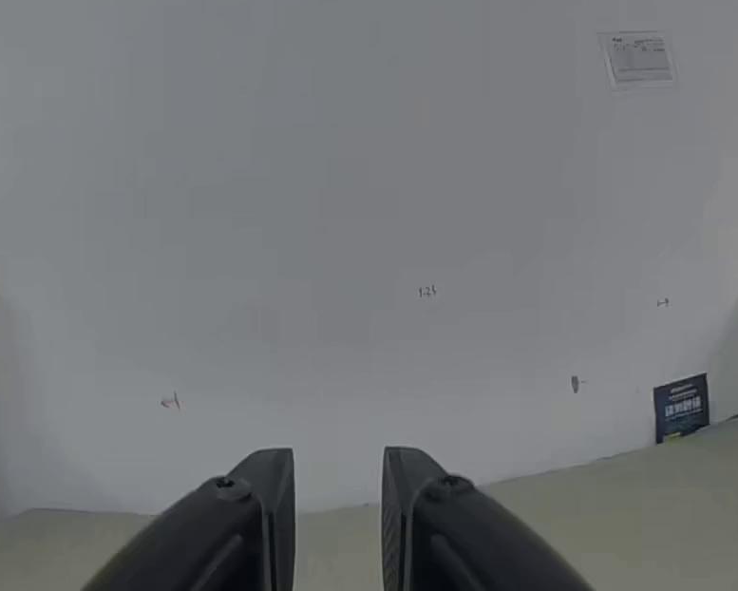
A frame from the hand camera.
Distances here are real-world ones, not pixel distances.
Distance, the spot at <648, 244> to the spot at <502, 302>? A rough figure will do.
about 0.4 meters
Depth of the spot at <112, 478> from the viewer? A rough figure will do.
about 1.2 meters
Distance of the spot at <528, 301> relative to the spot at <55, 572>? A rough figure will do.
about 1.2 meters
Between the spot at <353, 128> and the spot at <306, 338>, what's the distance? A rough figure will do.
about 0.5 meters
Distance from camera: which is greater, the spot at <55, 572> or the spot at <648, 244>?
the spot at <648, 244>
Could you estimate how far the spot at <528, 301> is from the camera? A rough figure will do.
about 1.3 meters
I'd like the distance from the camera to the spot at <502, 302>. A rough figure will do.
about 1.3 meters
